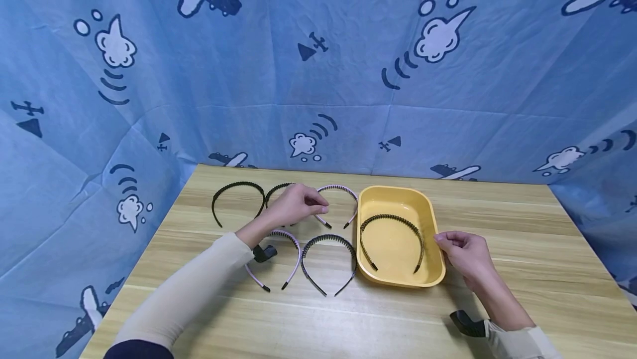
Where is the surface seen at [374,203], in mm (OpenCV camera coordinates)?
(161, 65, 583)

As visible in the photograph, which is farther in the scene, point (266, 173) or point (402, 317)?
point (266, 173)

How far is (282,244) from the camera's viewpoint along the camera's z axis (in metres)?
0.55

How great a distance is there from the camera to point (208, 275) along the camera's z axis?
357mm

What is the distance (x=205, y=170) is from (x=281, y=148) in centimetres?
25.9

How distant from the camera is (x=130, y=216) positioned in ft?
1.71

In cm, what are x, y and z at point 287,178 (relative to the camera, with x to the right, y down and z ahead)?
(-6.4, -0.2, 69.4)

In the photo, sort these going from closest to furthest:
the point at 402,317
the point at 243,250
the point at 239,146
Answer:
the point at 243,250 < the point at 402,317 < the point at 239,146

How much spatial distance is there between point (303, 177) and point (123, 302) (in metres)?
0.51

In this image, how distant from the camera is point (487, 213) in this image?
592 mm

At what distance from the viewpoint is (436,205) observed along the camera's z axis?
61.4 centimetres

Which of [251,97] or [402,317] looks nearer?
[402,317]

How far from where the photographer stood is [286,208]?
1.424 feet

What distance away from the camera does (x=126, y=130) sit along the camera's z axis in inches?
20.44

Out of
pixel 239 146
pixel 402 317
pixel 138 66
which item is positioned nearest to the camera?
pixel 402 317

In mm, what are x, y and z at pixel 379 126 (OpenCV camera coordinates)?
(168, -137, 563)

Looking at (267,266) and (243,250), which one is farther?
(267,266)

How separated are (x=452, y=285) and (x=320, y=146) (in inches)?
17.69

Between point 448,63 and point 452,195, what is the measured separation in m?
0.37

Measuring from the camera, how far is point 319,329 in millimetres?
439

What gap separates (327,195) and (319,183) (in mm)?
54

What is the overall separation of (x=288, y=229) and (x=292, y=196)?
0.560 feet

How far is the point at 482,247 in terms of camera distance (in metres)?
0.41
